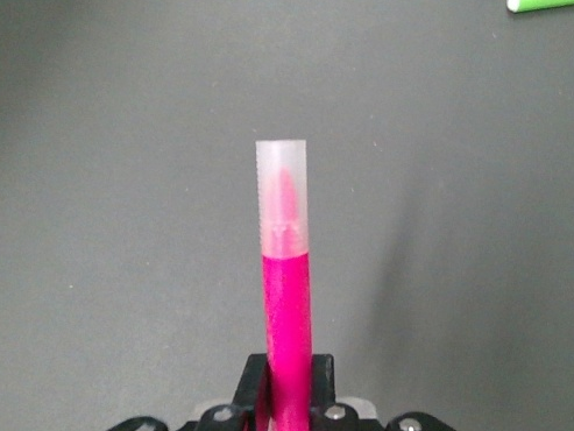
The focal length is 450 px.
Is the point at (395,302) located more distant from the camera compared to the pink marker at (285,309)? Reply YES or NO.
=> YES
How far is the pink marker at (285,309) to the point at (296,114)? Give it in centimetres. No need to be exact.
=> 32cm
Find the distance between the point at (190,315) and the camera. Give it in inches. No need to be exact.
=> 15in
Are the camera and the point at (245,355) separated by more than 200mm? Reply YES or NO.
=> YES
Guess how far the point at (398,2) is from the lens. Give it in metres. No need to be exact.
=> 0.46m
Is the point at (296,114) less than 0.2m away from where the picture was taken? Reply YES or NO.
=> NO
